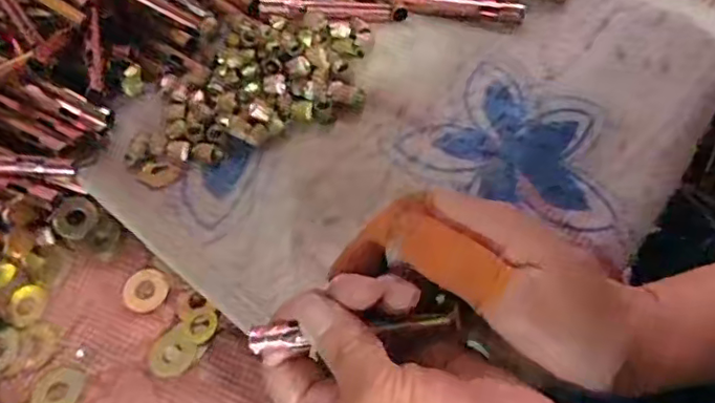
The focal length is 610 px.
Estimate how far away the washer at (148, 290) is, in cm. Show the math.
Edge pixels: (122, 290), (169, 290)
Actual size ≈ 2.6 cm
Size in pixels = 169 - 122 = 47 px
Depth = focal length × actual size / size in pixels = 610 × 2.6 / 47 = 33.7 cm
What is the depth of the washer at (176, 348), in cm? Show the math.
Edge pixels: (152, 372), (189, 338)
Actual size ≈ 2.5 cm
Size in pixels = √((189 - 152)² + (372 - 338)²) = 50 px
Depth = focal length × actual size / size in pixels = 610 × 2.5 / 50 = 30.5 cm
